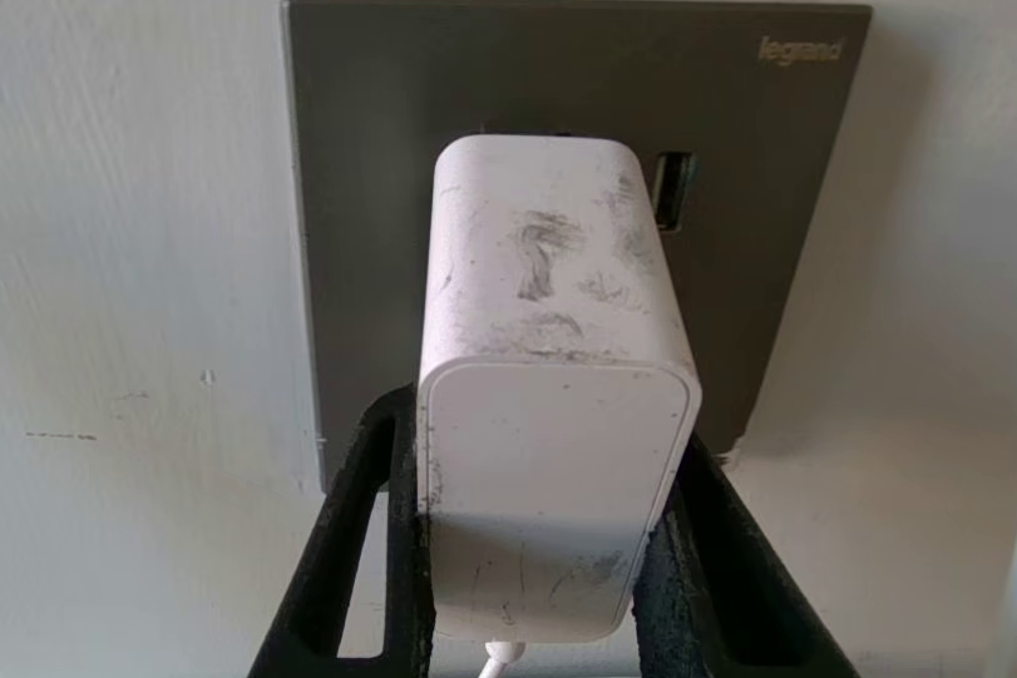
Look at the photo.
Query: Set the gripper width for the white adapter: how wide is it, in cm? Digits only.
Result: 3.1
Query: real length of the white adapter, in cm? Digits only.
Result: 7.2
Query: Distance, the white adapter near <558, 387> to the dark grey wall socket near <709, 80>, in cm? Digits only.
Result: 6.7
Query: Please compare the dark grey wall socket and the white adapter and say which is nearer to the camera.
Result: white adapter
